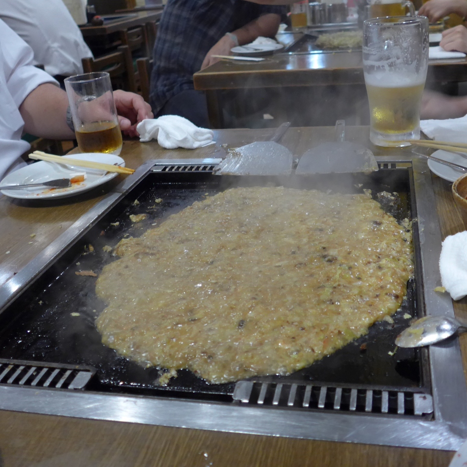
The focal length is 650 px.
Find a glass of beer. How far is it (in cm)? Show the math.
Position in the image: (394, 77)
Opposite edges: (393, 145), (397, 17)
Apparent size = √((397 - 393)² + (145 - 17)²) = 128 px
Actual size ≈ 17.1 cm
Distance from the camera = focal length · actual size / apparent size = 650 · 17.1 / 128 = 86.8 cm
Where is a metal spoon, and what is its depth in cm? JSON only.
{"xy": [453, 325], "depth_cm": 49.9}
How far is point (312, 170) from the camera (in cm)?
81.3
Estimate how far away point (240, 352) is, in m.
0.54
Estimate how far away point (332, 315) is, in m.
0.57
